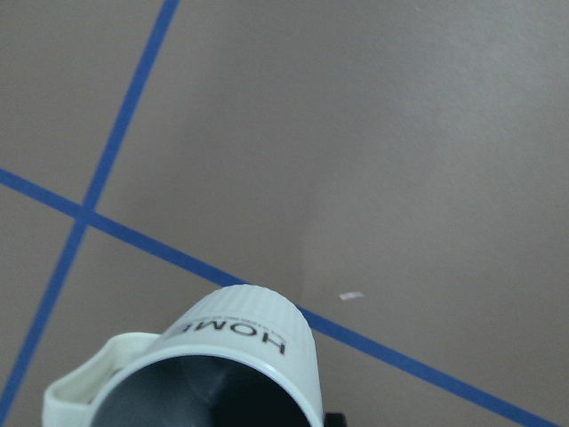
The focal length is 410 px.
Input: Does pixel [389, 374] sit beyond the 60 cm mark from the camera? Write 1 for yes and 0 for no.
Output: 0
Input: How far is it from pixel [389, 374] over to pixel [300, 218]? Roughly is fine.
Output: A straight line from pixel [389, 374] to pixel [300, 218] would be 12 cm long.
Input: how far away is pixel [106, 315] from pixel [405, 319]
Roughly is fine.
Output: From pixel [405, 319] to pixel [106, 315] it is 21 cm.
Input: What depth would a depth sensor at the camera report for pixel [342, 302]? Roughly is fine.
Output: In camera coordinates, pixel [342, 302] has a depth of 28 cm.
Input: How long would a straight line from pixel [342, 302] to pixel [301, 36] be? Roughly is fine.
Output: The direct distance between pixel [342, 302] and pixel [301, 36] works out to 18 cm.
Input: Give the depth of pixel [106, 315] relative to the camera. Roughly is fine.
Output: In this image, the depth of pixel [106, 315] is roughly 29 cm.
